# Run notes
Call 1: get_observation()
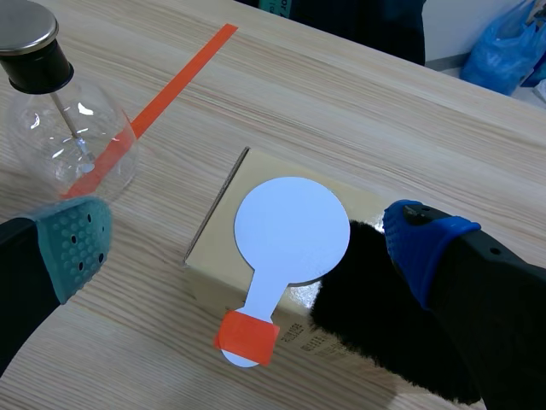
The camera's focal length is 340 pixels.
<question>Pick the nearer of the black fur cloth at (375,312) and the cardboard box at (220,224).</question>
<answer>It looks like the black fur cloth is nearer.</answer>
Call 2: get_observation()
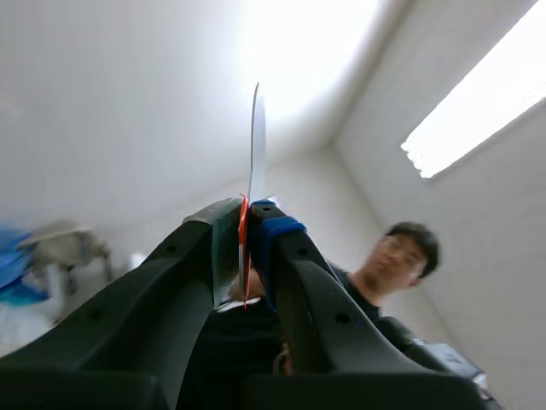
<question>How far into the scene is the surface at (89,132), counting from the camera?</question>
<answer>Approximately 1411 mm.</answer>
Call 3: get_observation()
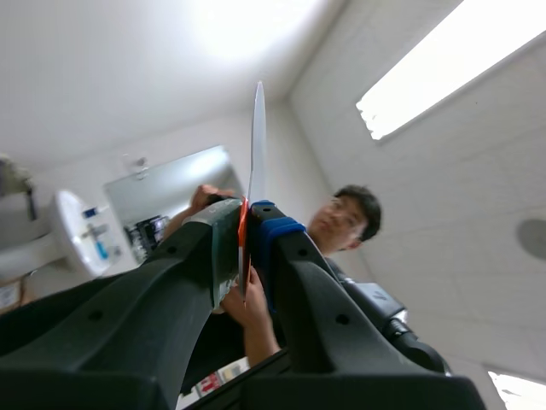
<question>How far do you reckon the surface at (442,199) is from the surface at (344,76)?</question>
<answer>Estimated: 941 mm.</answer>
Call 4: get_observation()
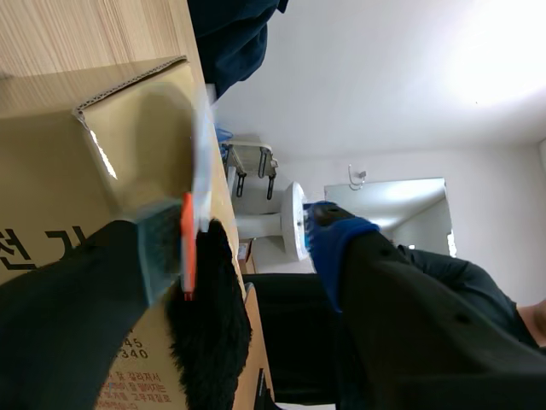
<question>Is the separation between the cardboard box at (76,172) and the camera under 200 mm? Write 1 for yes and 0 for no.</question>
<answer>1</answer>
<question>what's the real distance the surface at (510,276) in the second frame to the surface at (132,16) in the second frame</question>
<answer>Roughly 2099 mm.</answer>
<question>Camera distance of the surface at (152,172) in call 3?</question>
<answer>It's about 2496 mm away.</answer>
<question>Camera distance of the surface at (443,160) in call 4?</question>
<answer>I'd say 2499 mm.</answer>
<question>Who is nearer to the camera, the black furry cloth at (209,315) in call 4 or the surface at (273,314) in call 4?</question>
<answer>The black furry cloth at (209,315) in call 4, by the look of it.</answer>
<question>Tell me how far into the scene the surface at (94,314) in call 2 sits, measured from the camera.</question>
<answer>Maybe 62 mm.</answer>
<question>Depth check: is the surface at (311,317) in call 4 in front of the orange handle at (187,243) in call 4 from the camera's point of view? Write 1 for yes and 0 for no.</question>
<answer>0</answer>
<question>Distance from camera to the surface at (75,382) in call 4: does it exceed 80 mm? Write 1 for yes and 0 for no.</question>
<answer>0</answer>
